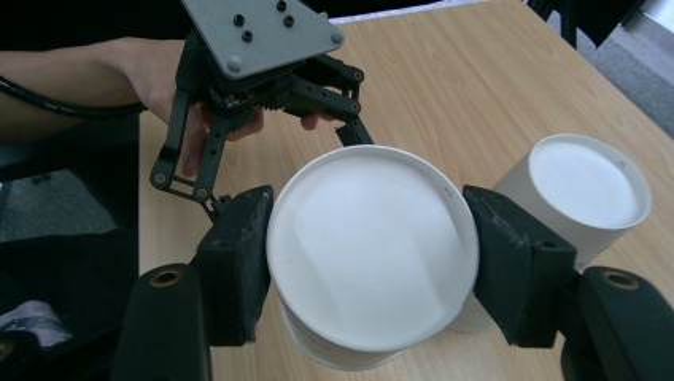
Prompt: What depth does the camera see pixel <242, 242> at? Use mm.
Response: 70 millimetres.

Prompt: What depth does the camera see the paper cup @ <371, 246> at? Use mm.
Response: 85 millimetres.

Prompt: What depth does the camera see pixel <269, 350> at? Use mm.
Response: 278 millimetres.

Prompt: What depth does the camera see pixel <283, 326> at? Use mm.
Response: 288 millimetres.

